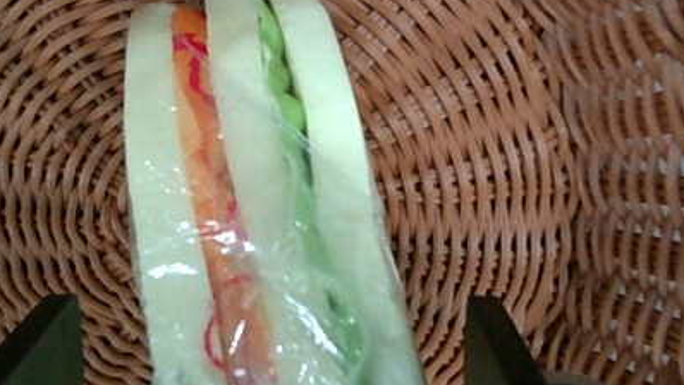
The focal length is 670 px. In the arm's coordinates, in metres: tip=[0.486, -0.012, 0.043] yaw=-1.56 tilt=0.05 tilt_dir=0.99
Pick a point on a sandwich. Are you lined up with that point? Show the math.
Sandwich: at (272, 258)
Where the gripper would land: (278, 308)
Error right in the image ≈ 0.003 m
Error up in the image ≈ 0.026 m
Image right, in the arm's axes = (cos(yaw), sin(yaw)) = (cos(-1.56), sin(-1.56)) = (0.011, -1.000)
Image up, in the arm's axes = (-sin(yaw), cos(yaw)) = (1.000, 0.011)
Move = error right × image right + error up × image up = 0.003 × (0.011, -1.000) + 0.026 × (1.000, 0.011) = (0.026, -0.003) m
New position = tip + move = (0.486, -0.012) + (0.026, -0.003) = (0.512, -0.015) m
Distance to move = √(0.026² + (-0.003)²) = 0.026 m
Lined up (within 0.02 m)? 0.026 ≥ 0.02, so no
